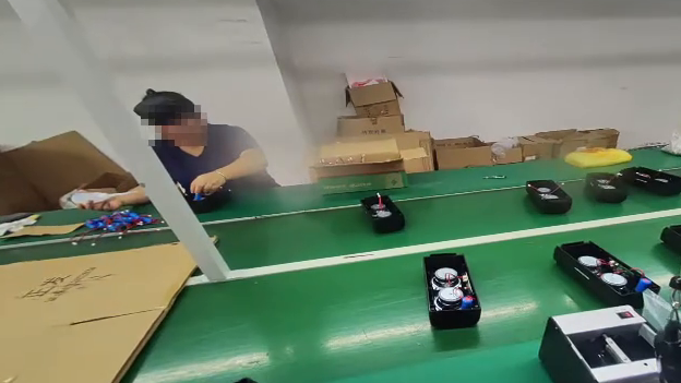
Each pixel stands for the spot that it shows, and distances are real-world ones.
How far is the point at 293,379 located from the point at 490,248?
21.72 inches

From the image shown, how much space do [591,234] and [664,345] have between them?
1.860ft

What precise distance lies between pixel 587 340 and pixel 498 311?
25.3cm

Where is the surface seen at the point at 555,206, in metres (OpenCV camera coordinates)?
(0.707, 0.056, 1.010)

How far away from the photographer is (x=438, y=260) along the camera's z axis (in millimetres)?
728

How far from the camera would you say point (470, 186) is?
127.8 cm

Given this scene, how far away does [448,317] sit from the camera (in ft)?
1.894

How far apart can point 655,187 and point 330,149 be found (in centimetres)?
134.0

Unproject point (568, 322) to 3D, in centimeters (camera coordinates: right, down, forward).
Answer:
(30.5, 23.7, 38.5)

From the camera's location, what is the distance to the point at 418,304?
28.34 inches

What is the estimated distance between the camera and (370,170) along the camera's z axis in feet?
4.378

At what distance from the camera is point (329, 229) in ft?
3.972

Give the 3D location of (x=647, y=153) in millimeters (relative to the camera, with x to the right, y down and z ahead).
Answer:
(1548, -289, 1448)

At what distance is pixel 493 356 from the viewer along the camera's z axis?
497mm

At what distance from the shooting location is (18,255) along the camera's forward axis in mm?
1413

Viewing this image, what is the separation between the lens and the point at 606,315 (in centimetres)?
37.7

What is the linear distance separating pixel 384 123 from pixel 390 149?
1.413m

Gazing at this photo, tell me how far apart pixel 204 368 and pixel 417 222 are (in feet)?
2.323
